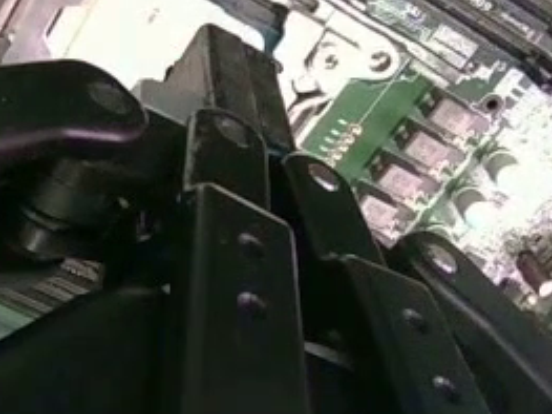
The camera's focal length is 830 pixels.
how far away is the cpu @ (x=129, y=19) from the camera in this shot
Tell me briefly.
About 183 millimetres from the camera.
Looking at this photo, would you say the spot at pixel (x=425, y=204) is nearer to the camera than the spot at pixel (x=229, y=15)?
no
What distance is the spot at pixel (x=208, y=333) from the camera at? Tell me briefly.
Approximately 77 millimetres.
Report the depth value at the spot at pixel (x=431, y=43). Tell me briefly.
Roughly 204 millimetres.
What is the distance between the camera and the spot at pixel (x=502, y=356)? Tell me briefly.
I'd say 111 millimetres.
